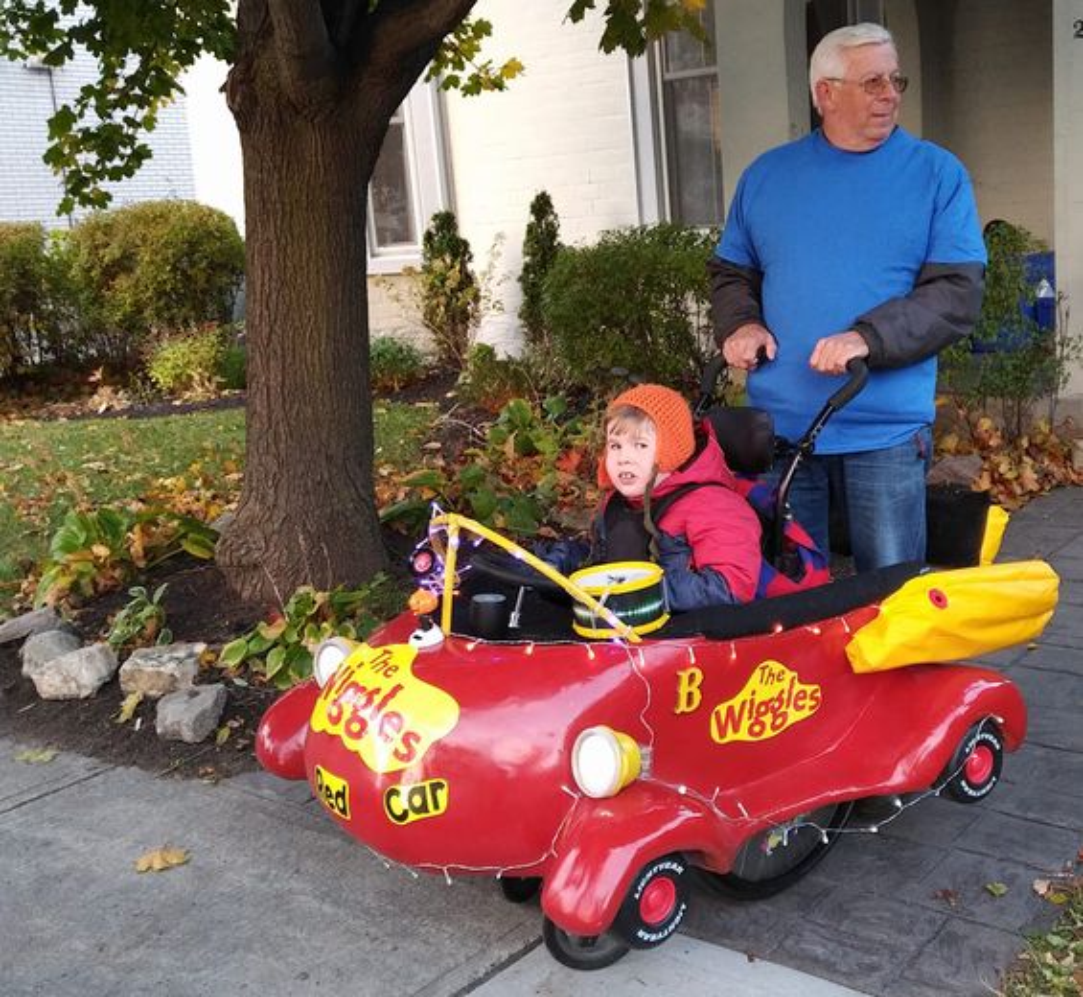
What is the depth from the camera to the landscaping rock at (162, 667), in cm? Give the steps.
Edges: (118, 677), (202, 665)
Real size across the line of sight ≈ 32.3 cm
Size in the image = √((202 - 118)² + (677 - 665)²) = 85 px
Focal length ≈ 1310 px
Depth = focal length × real size / size in the image = 1310 × 32.3 / 85 = 497.8 cm
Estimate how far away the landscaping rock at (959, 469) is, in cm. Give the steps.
Edges: (930, 468), (983, 473)
Real size across the line of sight ≈ 28.3 cm
Size in the image = √((983 - 930)² + (473 - 468)²) = 53 px
Depth = focal length × real size / size in the image = 1310 × 28.3 / 53 = 699.5 cm
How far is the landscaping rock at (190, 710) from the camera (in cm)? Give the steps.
Edges: (155, 713), (223, 713)
Real size across the line of sight ≈ 24.3 cm
Size in the image = 223 - 155 = 68 px
Depth = focal length × real size / size in the image = 1310 × 24.3 / 68 = 468.1 cm
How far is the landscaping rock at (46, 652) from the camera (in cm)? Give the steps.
Edges: (21, 670), (78, 637)
Real size across the line of sight ≈ 26.8 cm
Size in the image = √((78 - 21)² + (670 - 637)²) = 66 px
Depth = focal length × real size / size in the image = 1310 × 26.8 / 66 = 531.9 cm
